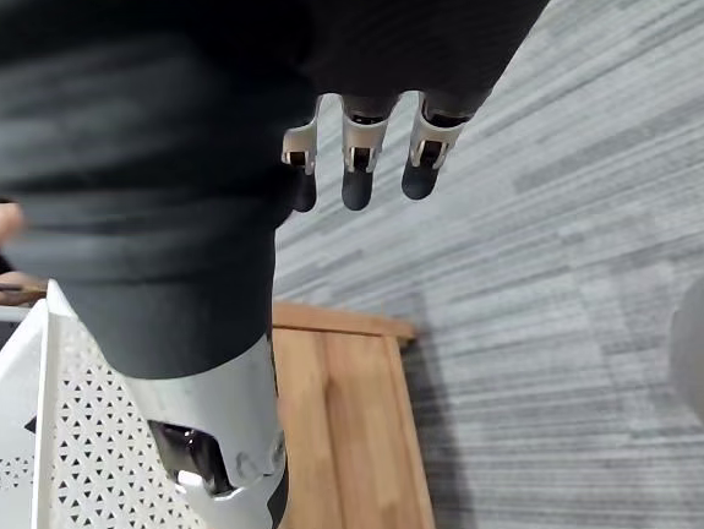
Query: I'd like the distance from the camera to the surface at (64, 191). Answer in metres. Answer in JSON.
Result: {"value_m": 0.044}
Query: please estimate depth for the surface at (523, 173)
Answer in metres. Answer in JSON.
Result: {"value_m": 0.638}
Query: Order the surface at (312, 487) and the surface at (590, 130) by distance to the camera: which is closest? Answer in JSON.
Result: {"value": "surface at (312, 487)"}
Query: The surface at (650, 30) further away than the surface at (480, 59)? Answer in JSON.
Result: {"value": true}
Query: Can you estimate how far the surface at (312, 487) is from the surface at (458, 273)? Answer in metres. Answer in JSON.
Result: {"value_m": 0.424}
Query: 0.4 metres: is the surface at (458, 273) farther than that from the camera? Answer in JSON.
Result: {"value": true}
